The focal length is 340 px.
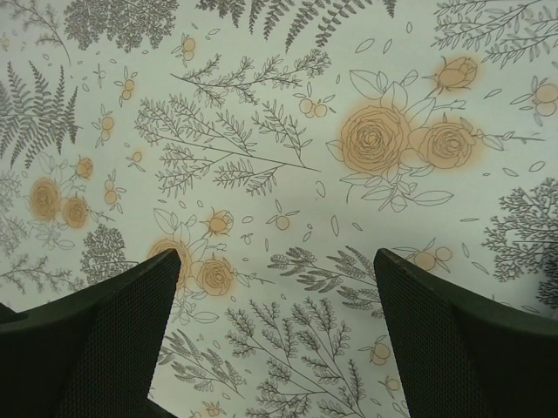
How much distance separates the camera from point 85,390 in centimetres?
7.8

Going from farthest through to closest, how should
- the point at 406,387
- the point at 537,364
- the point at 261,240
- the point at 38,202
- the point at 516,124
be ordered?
the point at 38,202, the point at 261,240, the point at 516,124, the point at 406,387, the point at 537,364

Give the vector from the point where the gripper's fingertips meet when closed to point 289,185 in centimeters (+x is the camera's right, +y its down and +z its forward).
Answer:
(0.8, -3.7, 7.5)

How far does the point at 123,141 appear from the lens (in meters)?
0.273

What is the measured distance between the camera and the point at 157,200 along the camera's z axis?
262 mm

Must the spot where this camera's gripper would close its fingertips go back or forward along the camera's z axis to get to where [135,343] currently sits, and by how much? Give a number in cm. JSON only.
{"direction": "back", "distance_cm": 4.4}

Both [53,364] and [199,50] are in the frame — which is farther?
[199,50]

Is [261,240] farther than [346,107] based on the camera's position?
Yes

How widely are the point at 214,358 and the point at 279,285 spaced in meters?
0.076

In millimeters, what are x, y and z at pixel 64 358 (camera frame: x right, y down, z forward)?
(-45, 31, 71)

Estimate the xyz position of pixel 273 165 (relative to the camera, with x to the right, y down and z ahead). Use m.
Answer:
(-0.004, -0.032, 0.228)

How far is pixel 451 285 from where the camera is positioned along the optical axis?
10.2 cm

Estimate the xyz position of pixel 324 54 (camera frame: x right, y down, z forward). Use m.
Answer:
(0.029, -0.100, 0.215)

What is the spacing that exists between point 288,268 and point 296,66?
0.132m

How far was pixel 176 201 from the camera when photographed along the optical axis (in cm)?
25.6

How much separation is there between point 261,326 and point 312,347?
0.037 m

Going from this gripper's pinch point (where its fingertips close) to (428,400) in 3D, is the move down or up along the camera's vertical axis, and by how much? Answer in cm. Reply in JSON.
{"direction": "down", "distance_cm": 3.4}

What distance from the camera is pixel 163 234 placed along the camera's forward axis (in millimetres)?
260

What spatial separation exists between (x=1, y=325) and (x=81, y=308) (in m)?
0.016

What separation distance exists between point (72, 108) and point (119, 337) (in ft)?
0.890

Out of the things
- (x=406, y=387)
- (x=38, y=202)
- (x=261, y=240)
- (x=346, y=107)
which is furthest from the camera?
(x=38, y=202)

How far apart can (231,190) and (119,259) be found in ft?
0.382

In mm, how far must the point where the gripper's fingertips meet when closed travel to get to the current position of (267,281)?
86

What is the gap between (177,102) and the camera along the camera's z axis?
0.255 metres

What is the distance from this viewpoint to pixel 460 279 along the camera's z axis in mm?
189

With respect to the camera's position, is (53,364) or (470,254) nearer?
(53,364)

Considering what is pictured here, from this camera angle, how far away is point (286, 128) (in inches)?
8.84
